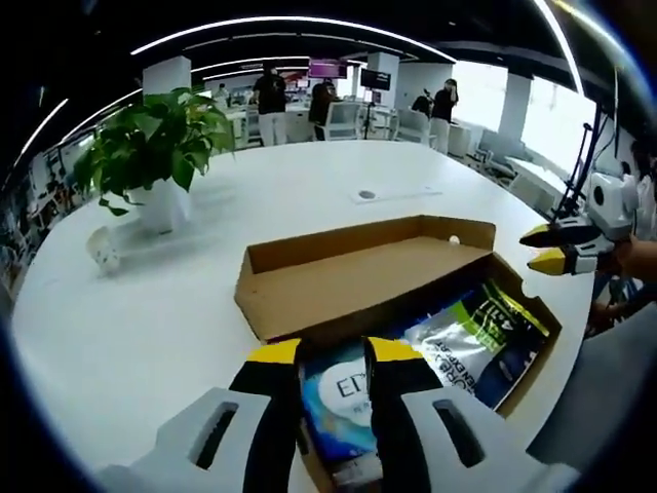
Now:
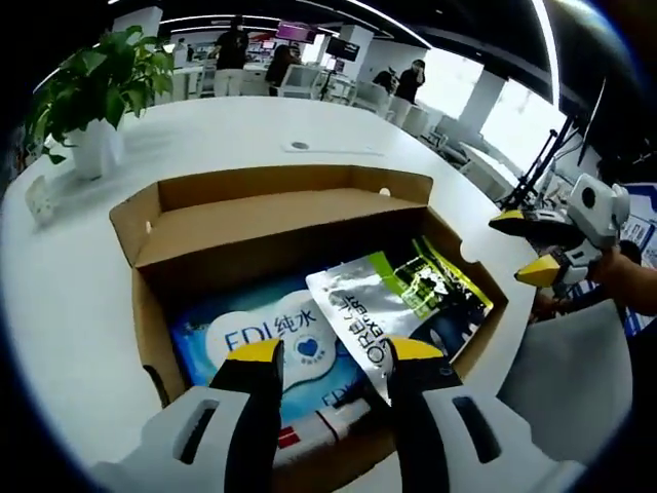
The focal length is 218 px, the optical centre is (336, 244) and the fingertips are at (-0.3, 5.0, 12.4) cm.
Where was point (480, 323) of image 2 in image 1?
[538, 350]
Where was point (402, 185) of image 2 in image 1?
[469, 233]
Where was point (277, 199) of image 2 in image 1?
[363, 259]
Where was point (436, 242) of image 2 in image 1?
[502, 283]
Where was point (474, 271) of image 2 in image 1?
[534, 305]
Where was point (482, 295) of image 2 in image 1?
[541, 325]
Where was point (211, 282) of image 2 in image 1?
[324, 342]
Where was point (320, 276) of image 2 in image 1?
[415, 329]
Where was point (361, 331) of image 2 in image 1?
[449, 369]
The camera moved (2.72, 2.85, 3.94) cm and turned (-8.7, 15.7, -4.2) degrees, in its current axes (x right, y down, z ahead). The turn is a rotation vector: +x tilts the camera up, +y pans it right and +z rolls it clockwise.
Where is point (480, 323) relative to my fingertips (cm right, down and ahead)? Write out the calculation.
In image 1: (538, 350)
Lens distortion: too large to triangulate
Estimated depth ≈ 16.9 cm
Right of the camera ≈ 14.3 cm
Down from the camera ≈ 7.7 cm
Offset = (right, down, depth) - fingertips = (14.3, 7.7, 16.9) - (-0.3, 5.0, 12.4) = (14.6, 2.7, 4.5) cm
Between the fingers? no
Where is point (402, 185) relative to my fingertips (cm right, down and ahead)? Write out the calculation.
In image 1: (469, 233)
Lens distortion: too large to triangulate
Estimated depth ≈ 27.6 cm
Right of the camera ≈ 9.0 cm
Down from the camera ≈ -8.0 cm
Offset = (right, down, depth) - fingertips = (9.0, -8.0, 27.6) - (-0.3, 5.0, 12.4) = (9.3, -13.0, 15.2) cm
Between the fingers? no
